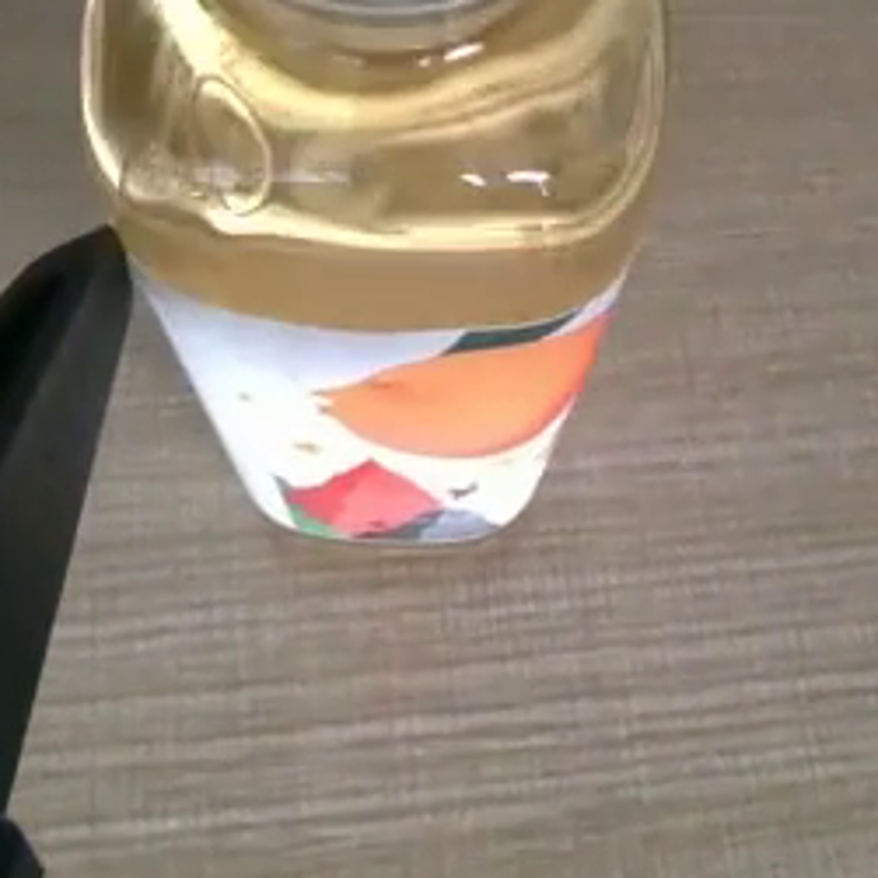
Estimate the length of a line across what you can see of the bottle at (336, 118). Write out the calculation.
Real size ~ 6.0 cm
Edge pixels: (82, 118), (659, 118)
Apparent size = 659 - 82 = 577 px
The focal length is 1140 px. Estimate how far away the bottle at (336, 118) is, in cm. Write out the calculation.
Depth = focal length * real size / apparent size = 1140 * 6.0 / 577 = 11.9 cm
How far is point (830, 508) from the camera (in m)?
0.249
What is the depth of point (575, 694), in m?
0.228
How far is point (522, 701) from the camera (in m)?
0.227
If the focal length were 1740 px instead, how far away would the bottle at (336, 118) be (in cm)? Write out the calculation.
Depth = focal length * real size / apparent size = 1740 * 6.0 / 577 = 18.1 cm
